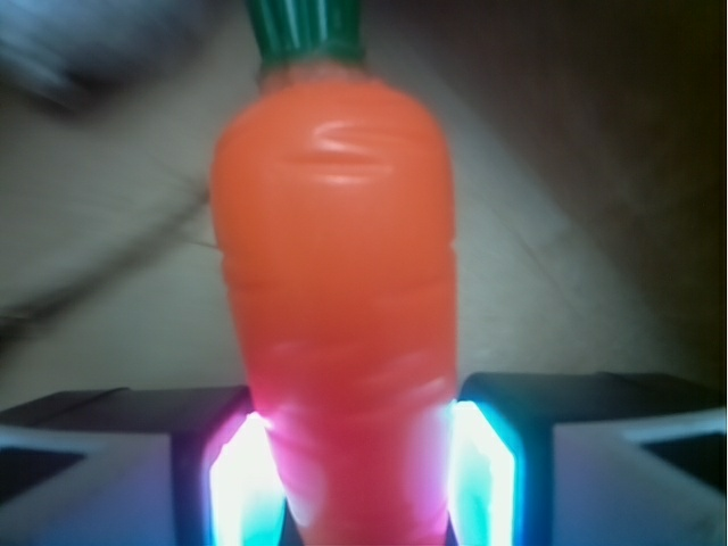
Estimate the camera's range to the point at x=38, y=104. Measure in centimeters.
Depth: 7.9 centimeters.
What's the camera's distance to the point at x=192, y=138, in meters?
Somewhere near 0.084 meters.
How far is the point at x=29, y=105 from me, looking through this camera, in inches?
Roughly 3.1 inches.
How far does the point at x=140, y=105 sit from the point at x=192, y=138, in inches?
About 0.5 inches apart.
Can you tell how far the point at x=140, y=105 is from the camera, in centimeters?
Somewhere near 8.1 centimeters.
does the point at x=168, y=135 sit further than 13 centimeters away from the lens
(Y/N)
N
